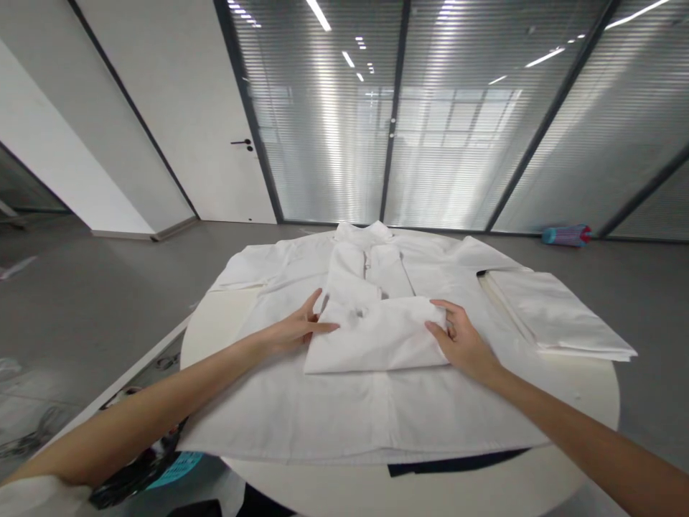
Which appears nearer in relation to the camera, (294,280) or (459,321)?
(459,321)

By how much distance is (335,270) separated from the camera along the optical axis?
1.829 feet

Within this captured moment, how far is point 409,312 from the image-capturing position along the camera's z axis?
1.201 ft

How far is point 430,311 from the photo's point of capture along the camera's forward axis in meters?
0.362

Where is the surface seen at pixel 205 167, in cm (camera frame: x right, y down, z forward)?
(-125.7, -109.9, 216.2)

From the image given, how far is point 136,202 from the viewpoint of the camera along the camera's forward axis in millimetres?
2150

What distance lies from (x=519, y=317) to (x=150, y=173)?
2.844m

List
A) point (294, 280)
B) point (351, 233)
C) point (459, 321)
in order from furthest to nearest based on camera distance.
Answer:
1. point (351, 233)
2. point (294, 280)
3. point (459, 321)

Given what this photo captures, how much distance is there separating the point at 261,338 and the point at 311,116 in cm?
356.2

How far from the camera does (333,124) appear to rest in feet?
10.516

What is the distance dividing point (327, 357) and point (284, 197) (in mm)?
3328

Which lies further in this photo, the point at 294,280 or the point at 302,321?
the point at 294,280

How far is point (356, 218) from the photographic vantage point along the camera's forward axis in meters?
5.962

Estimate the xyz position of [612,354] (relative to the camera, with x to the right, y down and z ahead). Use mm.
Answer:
(433, 205, 340)

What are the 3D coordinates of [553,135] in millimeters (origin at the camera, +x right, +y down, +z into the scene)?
(2273, -1767, 2332)

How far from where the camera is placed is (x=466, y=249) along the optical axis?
0.646m

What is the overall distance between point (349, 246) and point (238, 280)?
301 mm

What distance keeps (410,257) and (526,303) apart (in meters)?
0.290

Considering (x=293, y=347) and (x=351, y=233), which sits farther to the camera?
(x=351, y=233)

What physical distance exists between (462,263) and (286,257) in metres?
0.479

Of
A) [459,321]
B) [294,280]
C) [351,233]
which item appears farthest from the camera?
[351,233]

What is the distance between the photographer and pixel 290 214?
11.061 feet

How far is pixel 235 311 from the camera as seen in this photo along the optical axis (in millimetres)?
481
